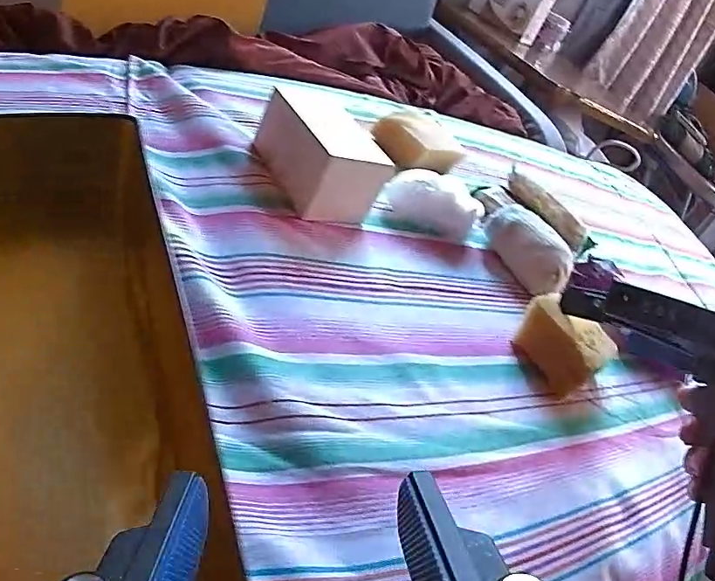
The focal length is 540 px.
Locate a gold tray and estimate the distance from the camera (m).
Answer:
(168,293), 0.193 m

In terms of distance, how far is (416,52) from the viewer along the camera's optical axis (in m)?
0.765

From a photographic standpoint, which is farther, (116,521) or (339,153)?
(339,153)

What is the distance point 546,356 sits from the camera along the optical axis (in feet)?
1.076

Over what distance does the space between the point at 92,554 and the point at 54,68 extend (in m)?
0.395

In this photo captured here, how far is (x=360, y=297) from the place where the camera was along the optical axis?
0.308 metres

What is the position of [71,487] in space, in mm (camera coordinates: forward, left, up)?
(171, 107, -73)

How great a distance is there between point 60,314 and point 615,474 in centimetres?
32.2

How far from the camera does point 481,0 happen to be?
1.345 meters

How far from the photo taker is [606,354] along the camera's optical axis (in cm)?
32.6

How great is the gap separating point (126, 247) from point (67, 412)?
101 mm

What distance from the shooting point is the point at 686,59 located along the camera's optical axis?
1.518 meters

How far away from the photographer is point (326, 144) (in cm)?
32.0

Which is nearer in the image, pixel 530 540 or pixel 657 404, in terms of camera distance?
pixel 530 540

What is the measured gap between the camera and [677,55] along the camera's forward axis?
4.929 feet

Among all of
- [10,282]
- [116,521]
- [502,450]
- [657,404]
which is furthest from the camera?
[657,404]

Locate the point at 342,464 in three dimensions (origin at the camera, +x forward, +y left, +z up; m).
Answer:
(0.218, 0.006, -0.073)

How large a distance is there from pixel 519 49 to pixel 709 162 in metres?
0.958
